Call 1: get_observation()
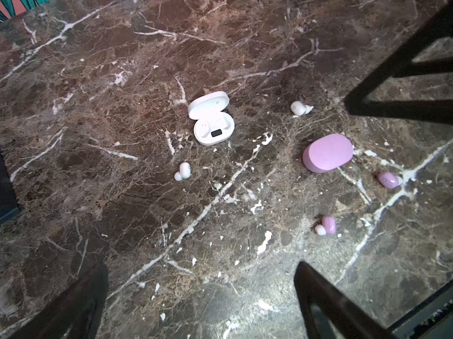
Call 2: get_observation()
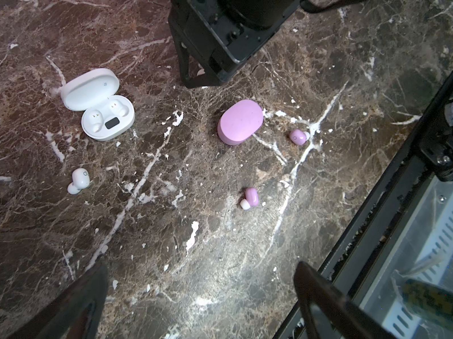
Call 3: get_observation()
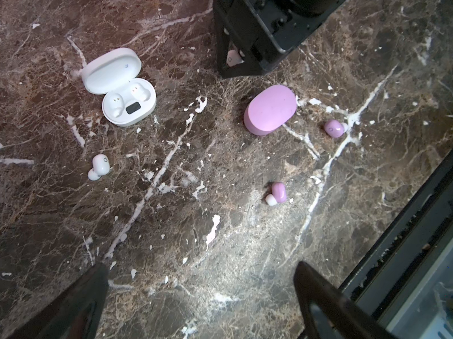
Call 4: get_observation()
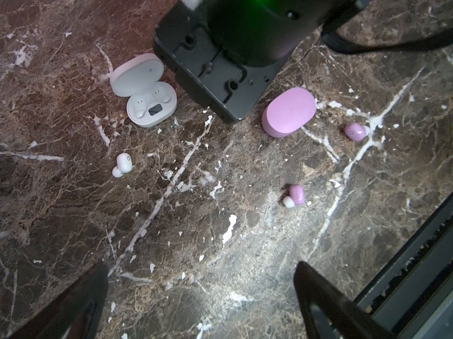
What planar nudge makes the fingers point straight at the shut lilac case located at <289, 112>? Right 0.102 meters, up 0.040 meters.
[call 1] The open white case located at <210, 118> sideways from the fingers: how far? Right 0.020 meters.
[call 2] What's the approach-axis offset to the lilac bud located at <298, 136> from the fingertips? Around 0.175 meters.
